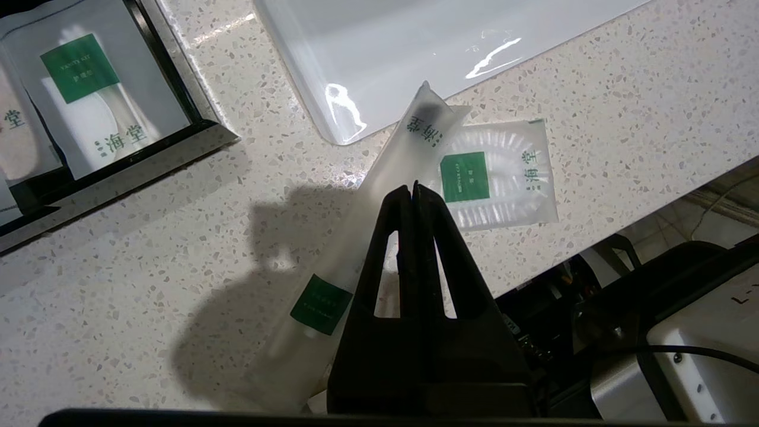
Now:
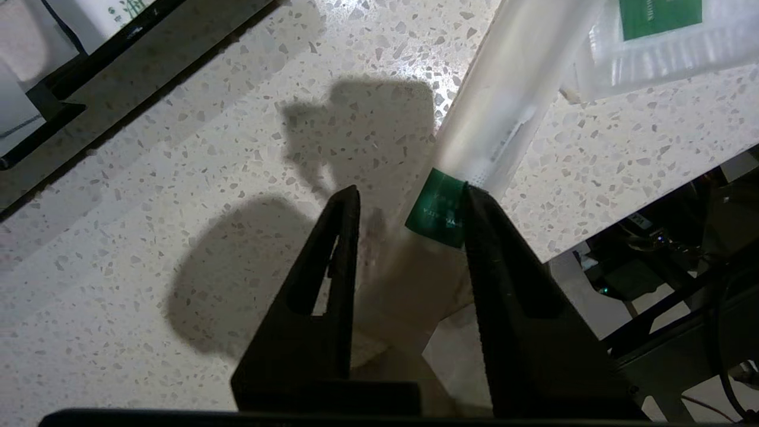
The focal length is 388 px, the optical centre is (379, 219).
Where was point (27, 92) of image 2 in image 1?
[10, 187]
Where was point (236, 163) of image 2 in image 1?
[167, 255]
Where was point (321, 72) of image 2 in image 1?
[243, 197]
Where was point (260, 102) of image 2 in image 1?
[194, 213]
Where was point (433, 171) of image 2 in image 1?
[313, 276]
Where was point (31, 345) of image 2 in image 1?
out of view
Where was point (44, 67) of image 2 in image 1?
[30, 172]
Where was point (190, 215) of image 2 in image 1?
[119, 292]
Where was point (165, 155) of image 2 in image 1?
[110, 242]
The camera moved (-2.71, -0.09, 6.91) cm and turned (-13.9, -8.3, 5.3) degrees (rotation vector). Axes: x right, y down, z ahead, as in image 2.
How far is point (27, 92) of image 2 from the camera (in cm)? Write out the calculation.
In image 1: (10, 187)
Lens distortion: small
Corrected for the turn = (10, 187) rotated by (13.9, 8.3, -5.3) degrees = (88, 128)
Shift in x = 88 − 27 = 61 px
Pixels from centre = 88 − 379 = -291 px
Depth = (focal length × move right − pixels from centre × move ahead) ÷ shift = (388 × (-2.71) − (-291) × 6.91) ÷ 61 = (-1051.48 − (-2010.81)) ÷ 61 = 959.33 ÷ 61 = 15.7 cm
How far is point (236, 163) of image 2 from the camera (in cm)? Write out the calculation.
In image 1: (167, 255)
Lens distortion: small
Corrected for the turn = (167, 255) rotated by (13.9, 8.3, -5.3) degrees = (235, 177)
Shift in y = 177 − 163 = 14 px
Pixels from centre = 177 − 219 = -42 px
Depth = (focal length × move down − pixels from centre × move ahead) ÷ shift = (388 × (-0.09) − (-42) × 6.91) ÷ 14 = (-34.92 − (-290.22)) ÷ 14 = 255.3 ÷ 14 = 18.2 cm
